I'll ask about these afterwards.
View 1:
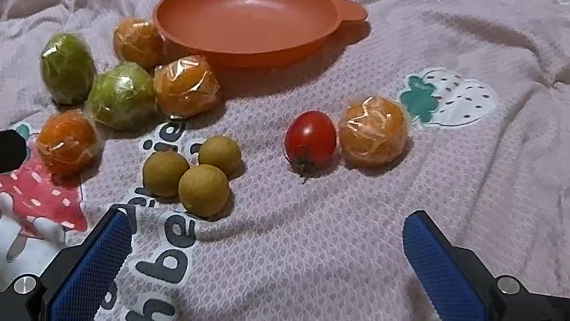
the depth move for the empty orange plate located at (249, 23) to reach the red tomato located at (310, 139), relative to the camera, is closer
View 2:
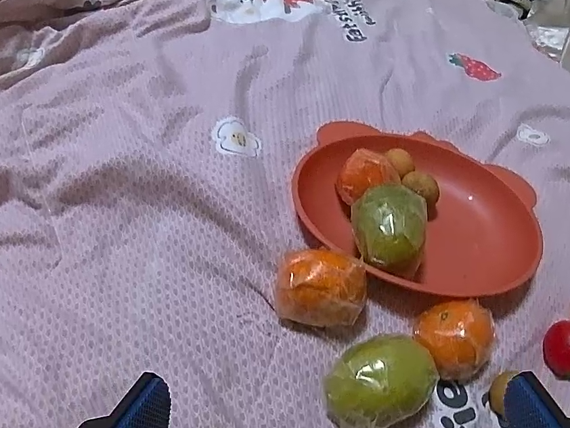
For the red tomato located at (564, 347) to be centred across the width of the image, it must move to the left.
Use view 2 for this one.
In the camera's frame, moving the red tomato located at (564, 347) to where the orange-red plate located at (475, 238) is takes 0.042 meters left, 0.066 meters up and 0.049 meters forward.
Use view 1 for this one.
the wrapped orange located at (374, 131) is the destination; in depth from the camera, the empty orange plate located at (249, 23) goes closer
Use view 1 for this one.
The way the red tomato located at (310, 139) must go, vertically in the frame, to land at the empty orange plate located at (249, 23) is up.
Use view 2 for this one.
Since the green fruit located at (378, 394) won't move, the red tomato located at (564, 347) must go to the left in the image to meet it.
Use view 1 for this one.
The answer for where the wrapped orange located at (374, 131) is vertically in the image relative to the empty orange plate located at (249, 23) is down.
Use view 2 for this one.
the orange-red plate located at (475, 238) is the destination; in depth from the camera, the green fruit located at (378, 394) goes farther
